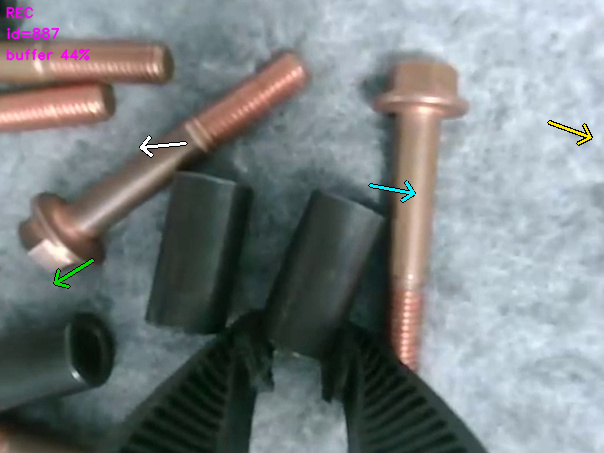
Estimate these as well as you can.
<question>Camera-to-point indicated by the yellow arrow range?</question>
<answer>11.5 cm.</answer>
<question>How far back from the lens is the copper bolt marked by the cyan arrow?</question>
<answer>11.1 cm.</answer>
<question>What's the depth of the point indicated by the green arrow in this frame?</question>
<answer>13.4 cm.</answer>
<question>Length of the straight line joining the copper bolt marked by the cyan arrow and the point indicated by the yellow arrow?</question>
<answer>4.4 cm.</answer>
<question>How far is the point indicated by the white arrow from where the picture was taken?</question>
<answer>12.9 cm.</answer>
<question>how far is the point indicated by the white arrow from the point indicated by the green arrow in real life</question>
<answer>4.1 cm.</answer>
